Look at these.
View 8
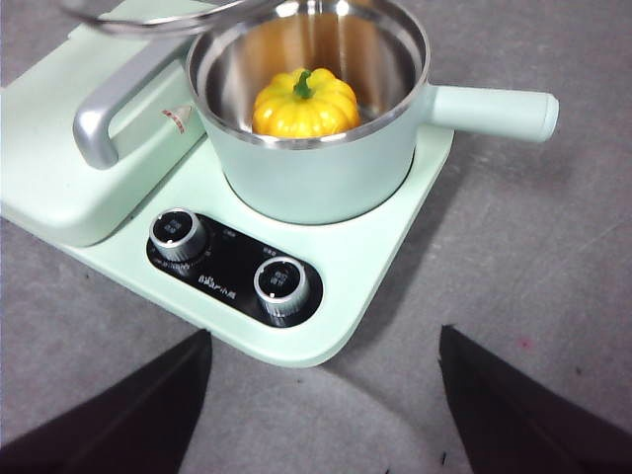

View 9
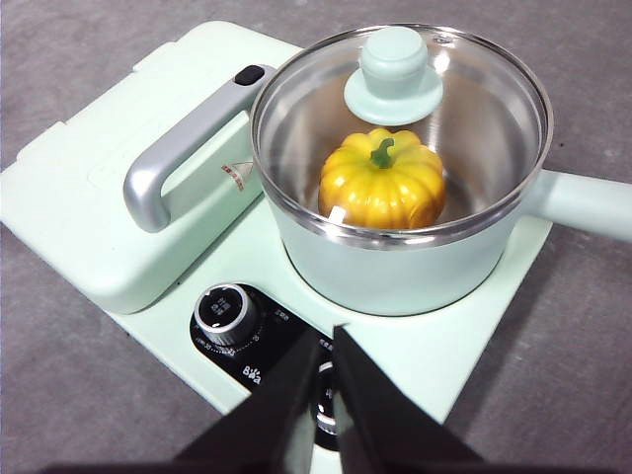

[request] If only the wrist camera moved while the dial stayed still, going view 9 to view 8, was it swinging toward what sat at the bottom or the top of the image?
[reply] The bottom.
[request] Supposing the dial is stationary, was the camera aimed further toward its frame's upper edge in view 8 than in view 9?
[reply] No.
